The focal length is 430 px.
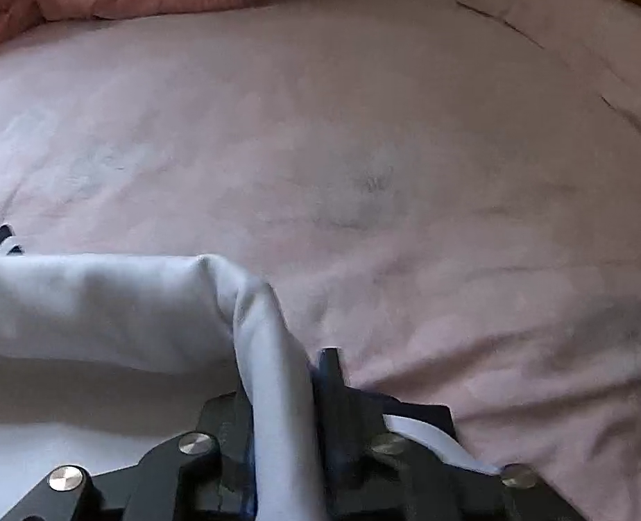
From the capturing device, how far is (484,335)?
0.174m

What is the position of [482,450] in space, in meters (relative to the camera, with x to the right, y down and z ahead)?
(0.060, 0.070, 0.138)

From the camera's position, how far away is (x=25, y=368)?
0.146 metres

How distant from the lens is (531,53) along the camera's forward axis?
1.414ft

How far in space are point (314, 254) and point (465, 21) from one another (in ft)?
1.560

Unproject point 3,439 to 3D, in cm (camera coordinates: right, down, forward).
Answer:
(-12.5, 7.3, 12.4)

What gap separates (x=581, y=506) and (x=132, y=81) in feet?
1.385

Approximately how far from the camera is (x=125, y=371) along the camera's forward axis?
0.499ft

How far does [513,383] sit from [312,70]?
297 mm

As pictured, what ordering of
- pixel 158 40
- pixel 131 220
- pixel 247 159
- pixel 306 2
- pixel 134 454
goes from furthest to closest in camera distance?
pixel 306 2
pixel 158 40
pixel 247 159
pixel 131 220
pixel 134 454

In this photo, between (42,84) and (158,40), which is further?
(158,40)

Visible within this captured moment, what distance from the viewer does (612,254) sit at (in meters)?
0.216

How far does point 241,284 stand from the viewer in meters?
0.124

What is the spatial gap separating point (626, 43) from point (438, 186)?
0.367 meters

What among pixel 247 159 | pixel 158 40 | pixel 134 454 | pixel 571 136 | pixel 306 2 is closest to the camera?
pixel 134 454

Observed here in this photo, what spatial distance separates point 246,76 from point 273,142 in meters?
0.105

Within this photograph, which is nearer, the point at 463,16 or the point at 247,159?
the point at 247,159

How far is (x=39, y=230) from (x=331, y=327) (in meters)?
0.173

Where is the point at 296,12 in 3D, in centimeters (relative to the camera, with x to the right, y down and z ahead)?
(-2.5, -29.5, 44.7)

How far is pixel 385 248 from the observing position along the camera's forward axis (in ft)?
0.685

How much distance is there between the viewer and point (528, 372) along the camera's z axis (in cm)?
16.1

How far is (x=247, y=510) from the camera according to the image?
6.7 centimetres
